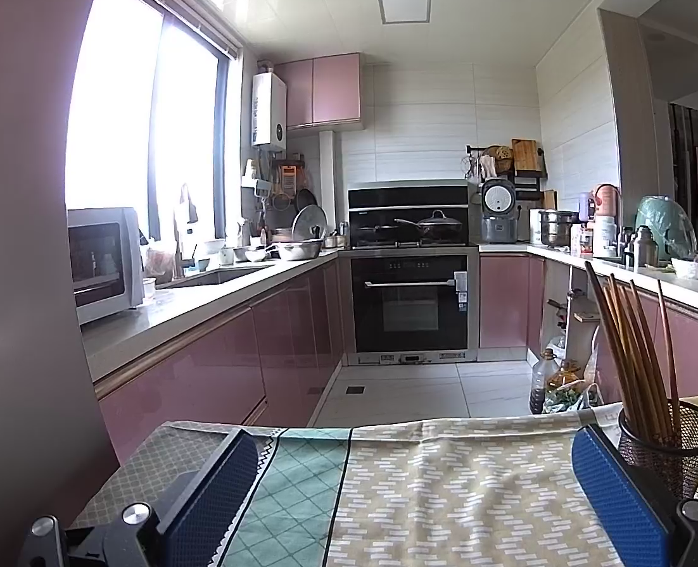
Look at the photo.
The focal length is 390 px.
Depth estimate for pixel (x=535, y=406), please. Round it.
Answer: ~6 ft
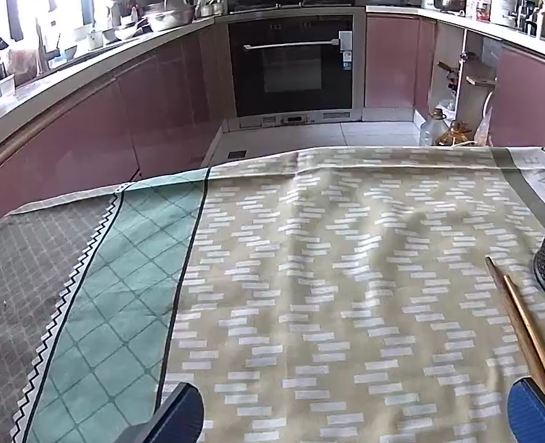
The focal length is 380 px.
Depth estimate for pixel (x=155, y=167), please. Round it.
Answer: ~4 ft
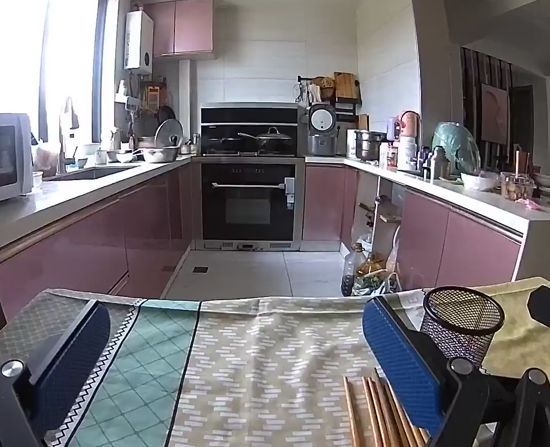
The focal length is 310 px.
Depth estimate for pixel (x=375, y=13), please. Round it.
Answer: ~7 ft
